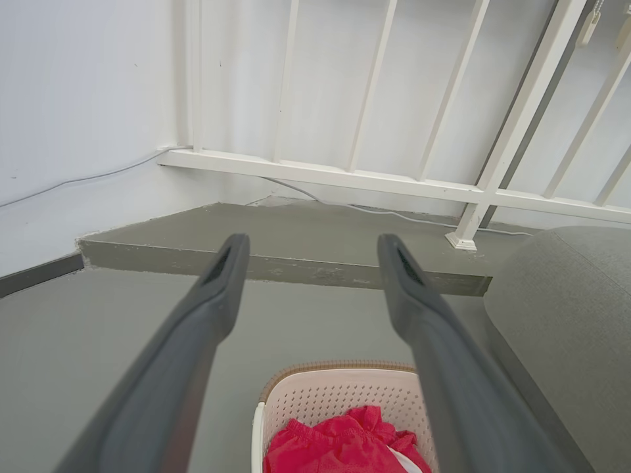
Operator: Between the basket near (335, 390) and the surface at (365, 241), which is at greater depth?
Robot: the surface at (365, 241)
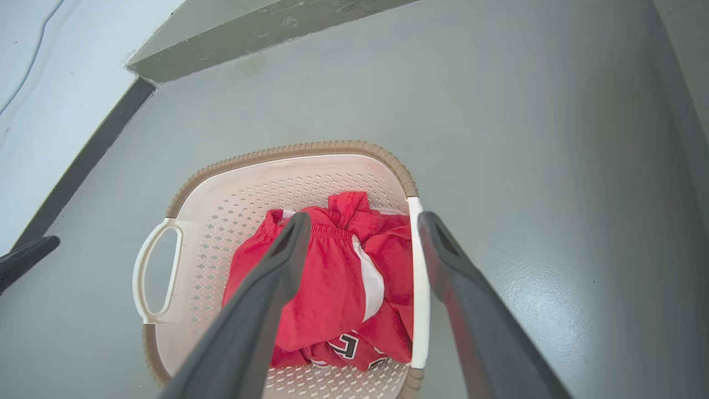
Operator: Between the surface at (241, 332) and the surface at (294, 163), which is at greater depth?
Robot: the surface at (294, 163)
